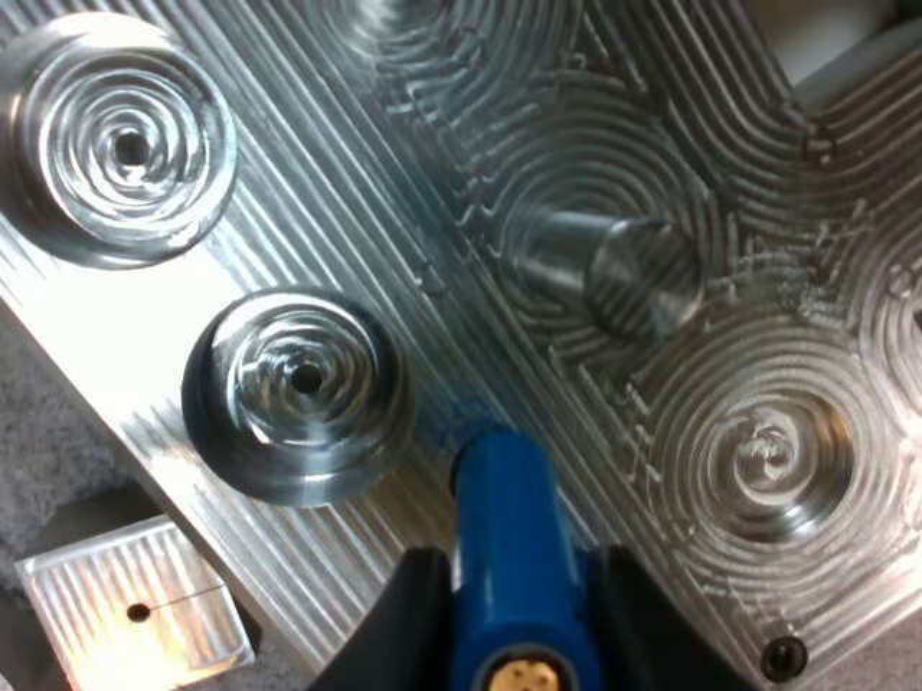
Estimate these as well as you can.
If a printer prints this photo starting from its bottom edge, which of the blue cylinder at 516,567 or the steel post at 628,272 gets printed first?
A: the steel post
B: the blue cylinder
B

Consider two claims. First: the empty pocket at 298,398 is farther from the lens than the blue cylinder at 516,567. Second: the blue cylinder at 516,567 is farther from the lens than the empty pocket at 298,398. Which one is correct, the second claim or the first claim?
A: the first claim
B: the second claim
A

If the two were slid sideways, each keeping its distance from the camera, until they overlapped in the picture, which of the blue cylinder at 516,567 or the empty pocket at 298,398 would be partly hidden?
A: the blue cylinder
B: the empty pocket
B

